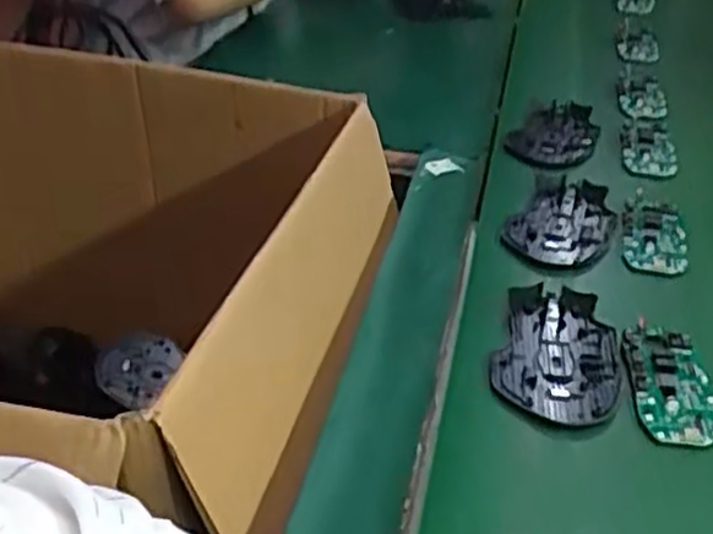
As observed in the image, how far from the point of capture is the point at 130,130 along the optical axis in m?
0.644

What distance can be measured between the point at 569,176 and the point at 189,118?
0.947ft

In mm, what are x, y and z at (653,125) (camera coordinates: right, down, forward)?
(254, -121, 718)

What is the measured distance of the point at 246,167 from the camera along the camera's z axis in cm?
66.0

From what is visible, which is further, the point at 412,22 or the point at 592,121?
the point at 412,22

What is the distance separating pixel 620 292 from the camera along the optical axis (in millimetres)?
542

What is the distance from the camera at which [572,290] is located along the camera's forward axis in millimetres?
537

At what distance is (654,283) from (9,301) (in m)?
0.578

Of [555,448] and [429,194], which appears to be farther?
[429,194]

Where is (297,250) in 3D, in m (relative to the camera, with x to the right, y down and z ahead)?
(-0.035, -0.010, 0.506)

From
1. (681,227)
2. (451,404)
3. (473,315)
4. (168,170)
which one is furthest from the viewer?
(168,170)

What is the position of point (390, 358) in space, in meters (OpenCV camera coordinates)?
(0.019, 0.051, 0.476)

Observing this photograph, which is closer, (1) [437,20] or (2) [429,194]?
(2) [429,194]

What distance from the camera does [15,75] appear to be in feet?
2.006

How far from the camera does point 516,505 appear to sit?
399 mm

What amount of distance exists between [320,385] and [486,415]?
0.092m

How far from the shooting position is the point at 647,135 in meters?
0.703

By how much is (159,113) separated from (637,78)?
439 mm

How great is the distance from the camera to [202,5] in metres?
0.724

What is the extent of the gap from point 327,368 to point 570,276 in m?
0.182

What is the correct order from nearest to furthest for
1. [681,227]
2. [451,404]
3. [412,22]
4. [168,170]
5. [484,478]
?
[484,478] < [451,404] < [681,227] < [168,170] < [412,22]

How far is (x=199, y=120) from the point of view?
0.624 metres

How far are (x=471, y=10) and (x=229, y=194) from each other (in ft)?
1.249
